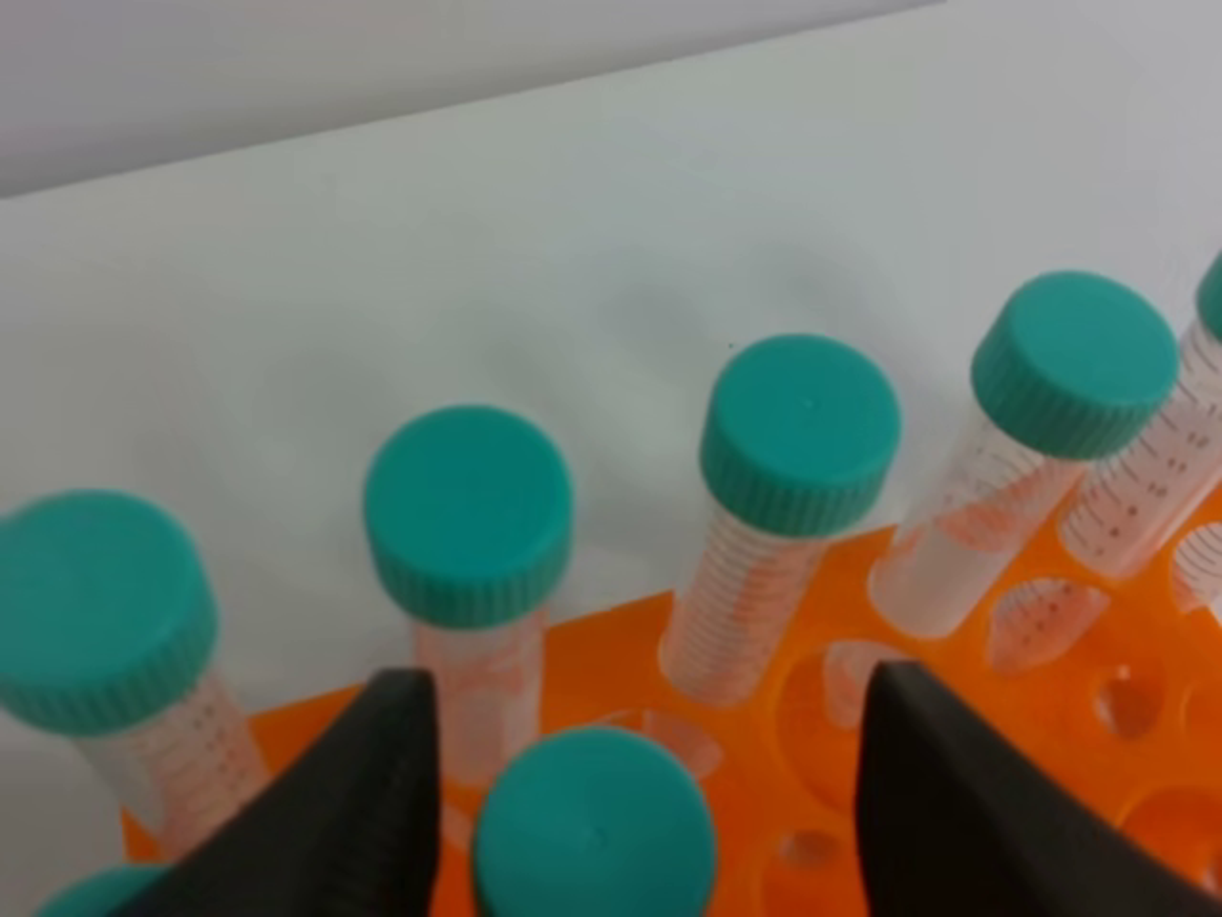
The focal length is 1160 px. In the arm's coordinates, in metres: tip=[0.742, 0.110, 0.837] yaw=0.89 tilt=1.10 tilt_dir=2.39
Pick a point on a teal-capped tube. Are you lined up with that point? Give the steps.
Teal-capped tube: pixel (594, 831)
Where the gripper would land if lowered straight down: below the image
Gap right in the image ≈ -0.008 m
Gap up in the image ≈ -0.018 m (as if seen from straight overhead; perspective puts the point's pixel above the landing spot)
Image right, in the arm's axes = (cos(yaw), sin(yaw)) = (cos(0.89), sin(0.89)) = (0.629, 0.777)
Image up, in the arm's axes = (-sin(yaw), cos(yaw)) = (-0.777, 0.629)
Move = gap right * image right + gap up * image up = -0.008 * (0.629, 0.777) + (-0.018) * (-0.777, 0.629) = (0.009, -0.018) m
Target = tip + move = (0.742, 0.110) + (0.009, -0.018) = (0.751, 0.092) m
Length of the move = sqrt(0.009^2 + (-0.018)^2) = 0.02012 m
Lined up (within 0.02 m)? 0.02012 >= 0.02, so no
